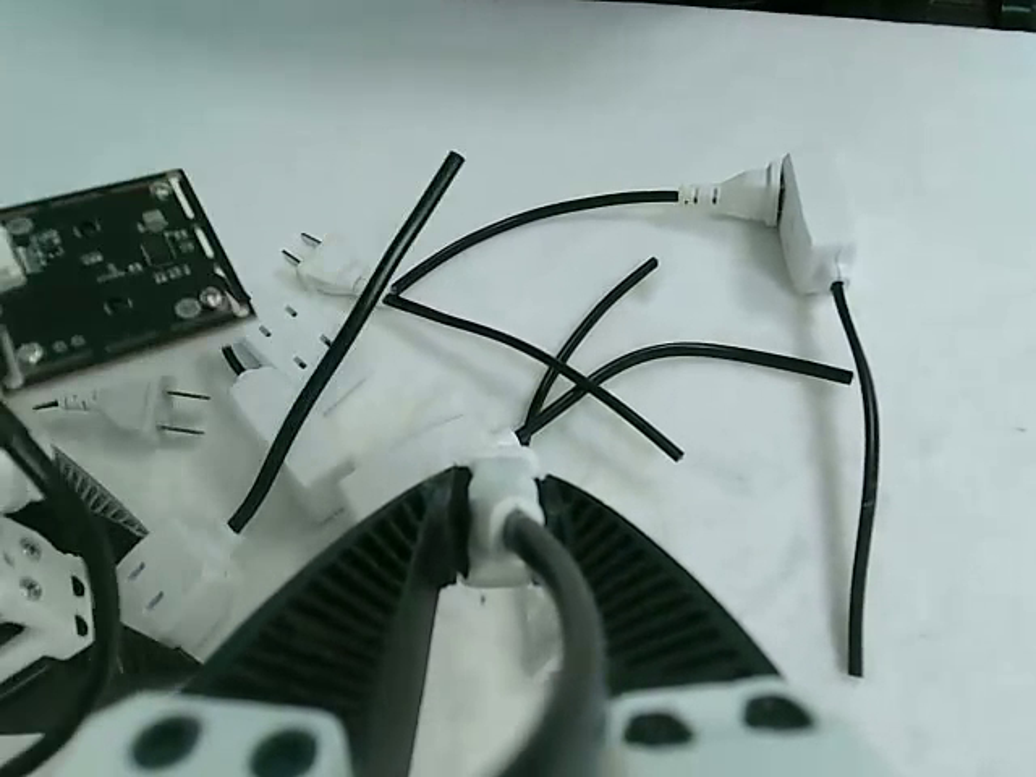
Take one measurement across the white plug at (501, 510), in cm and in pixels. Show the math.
Real size ≈ 1.3 cm
Edges: (470, 509), (543, 512)
Size in the image = √((543 − 470)² + (512 − 509)²) = 73 px
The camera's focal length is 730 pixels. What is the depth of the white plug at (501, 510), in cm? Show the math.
Distance = focal length × real size ÷ size in the image = 730 × 1.3 ÷ 73 = 13.0 cm
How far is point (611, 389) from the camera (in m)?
0.264
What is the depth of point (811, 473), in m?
0.238
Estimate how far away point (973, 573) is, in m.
0.216
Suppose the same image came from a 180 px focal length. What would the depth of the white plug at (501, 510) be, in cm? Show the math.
Distance = focal length × real size ÷ size in the image = 180 × 1.3 ÷ 73 = 3.2 cm
